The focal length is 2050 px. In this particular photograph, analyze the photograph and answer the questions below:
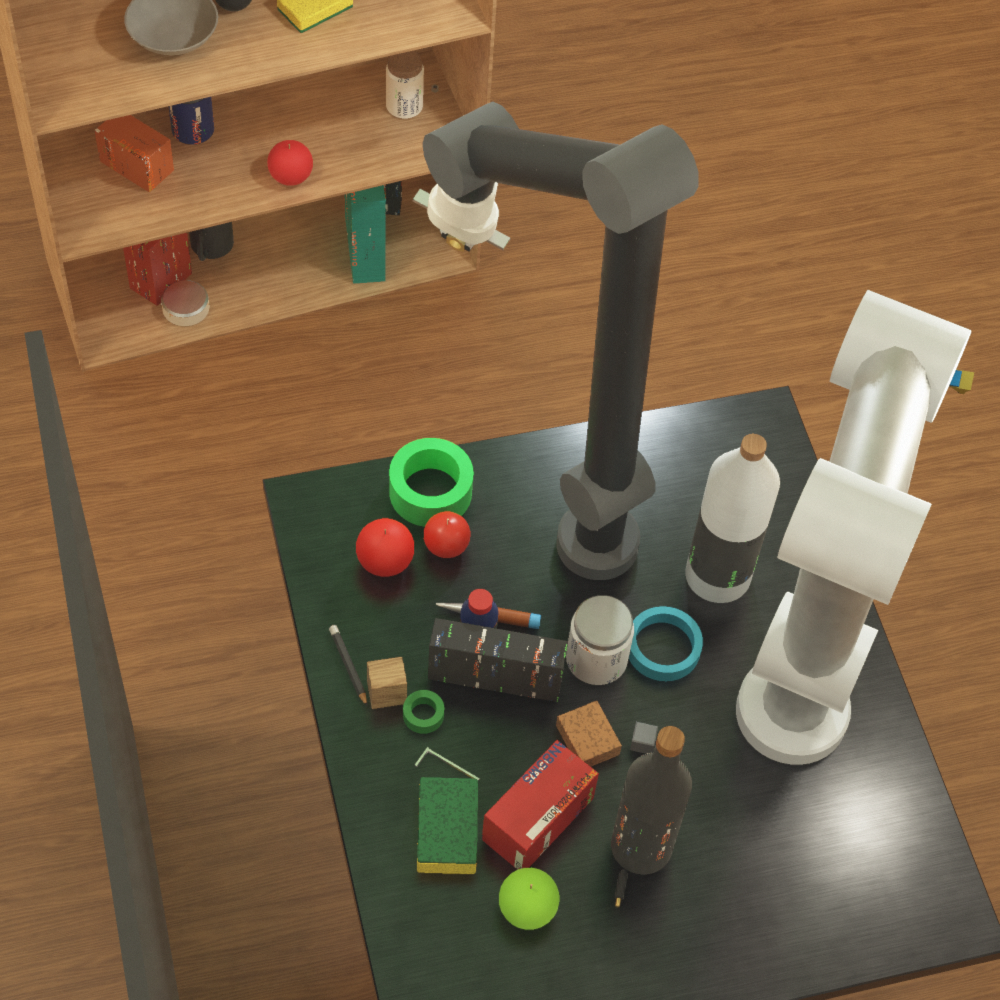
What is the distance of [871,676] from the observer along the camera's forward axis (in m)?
2.654

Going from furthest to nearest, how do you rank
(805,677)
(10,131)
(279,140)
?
(10,131)
(279,140)
(805,677)

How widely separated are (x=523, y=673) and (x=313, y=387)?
4.071ft

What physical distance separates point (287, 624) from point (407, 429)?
44.3 centimetres

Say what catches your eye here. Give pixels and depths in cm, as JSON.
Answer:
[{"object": "bottle", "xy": [732, 522], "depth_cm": 253.5}]

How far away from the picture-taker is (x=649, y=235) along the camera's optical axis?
2.182 meters

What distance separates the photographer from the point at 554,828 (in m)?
2.470

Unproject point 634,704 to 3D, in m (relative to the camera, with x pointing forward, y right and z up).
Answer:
(2.616, 0.172, -0.261)

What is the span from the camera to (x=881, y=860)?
8.260 ft

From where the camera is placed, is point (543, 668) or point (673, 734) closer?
point (673, 734)

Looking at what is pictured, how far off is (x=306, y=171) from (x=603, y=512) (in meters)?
1.167

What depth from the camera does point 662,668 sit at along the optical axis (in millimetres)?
2618

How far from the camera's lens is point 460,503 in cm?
272.3

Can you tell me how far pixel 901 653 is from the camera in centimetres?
343.9

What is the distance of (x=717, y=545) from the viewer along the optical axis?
258.9cm

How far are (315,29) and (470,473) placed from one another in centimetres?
94.6

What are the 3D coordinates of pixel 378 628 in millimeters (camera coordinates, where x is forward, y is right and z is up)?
(2656, -158, -167)

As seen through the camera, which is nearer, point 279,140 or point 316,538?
point 316,538
